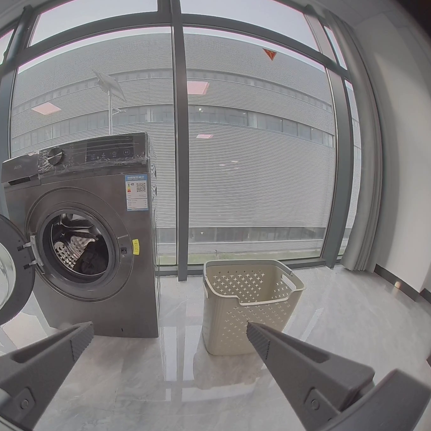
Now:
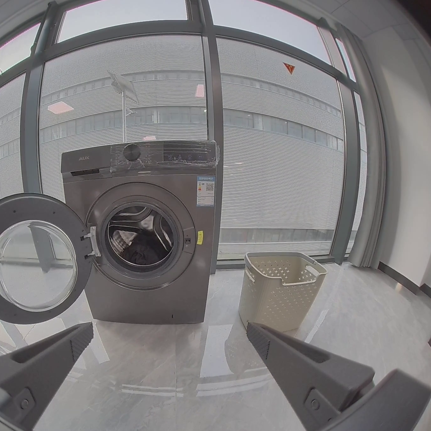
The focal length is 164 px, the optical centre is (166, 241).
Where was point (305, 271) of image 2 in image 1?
[281, 282]
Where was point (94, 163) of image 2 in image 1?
[26, 170]
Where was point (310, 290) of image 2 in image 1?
[282, 309]
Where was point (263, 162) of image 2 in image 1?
[239, 156]
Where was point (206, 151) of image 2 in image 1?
[133, 146]
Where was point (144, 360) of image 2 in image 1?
[88, 374]
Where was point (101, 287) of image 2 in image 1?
[50, 296]
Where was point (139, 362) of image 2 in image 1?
[83, 375]
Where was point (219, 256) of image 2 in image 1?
[193, 261]
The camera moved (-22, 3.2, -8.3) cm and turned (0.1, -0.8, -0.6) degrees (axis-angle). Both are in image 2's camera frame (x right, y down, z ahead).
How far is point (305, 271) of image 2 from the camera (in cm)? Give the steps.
Match in image 1: (281, 282)
Lens distortion: too large to triangulate
Depth by eye ≈ 70.7 cm
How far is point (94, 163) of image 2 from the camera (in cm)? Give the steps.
Match in image 1: (26, 170)
Lens distortion: too large to triangulate
Depth by eye ≈ 52.6 cm
